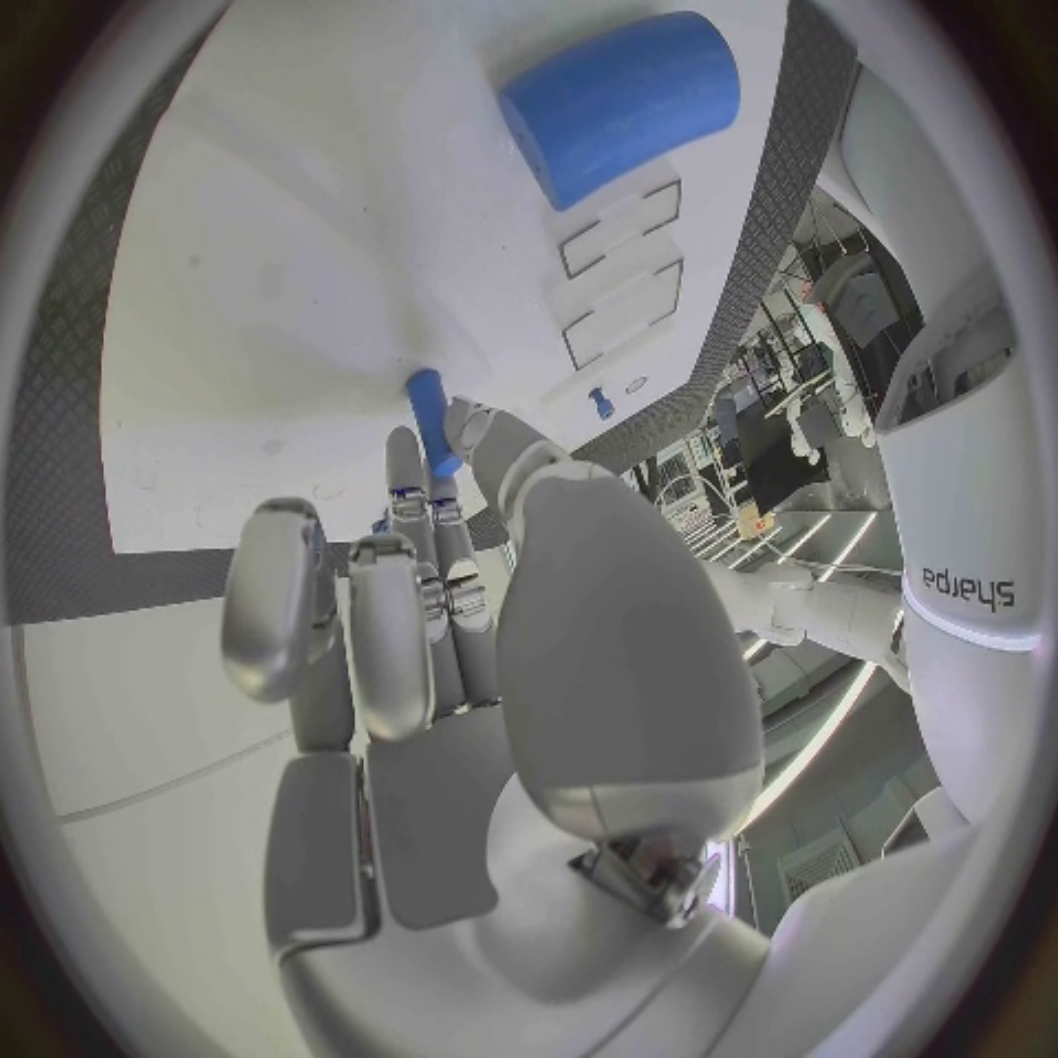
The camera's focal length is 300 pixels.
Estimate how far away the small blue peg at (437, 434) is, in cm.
12.2
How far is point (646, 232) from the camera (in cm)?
9.5
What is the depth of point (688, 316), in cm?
18.2
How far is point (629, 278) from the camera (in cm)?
11.3
